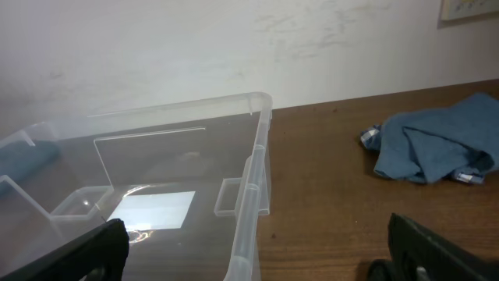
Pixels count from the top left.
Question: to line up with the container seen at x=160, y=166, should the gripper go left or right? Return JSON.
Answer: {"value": "left"}

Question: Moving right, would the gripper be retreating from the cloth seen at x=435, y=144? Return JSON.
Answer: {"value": false}

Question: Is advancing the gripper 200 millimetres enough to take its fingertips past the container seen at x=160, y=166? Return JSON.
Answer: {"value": false}

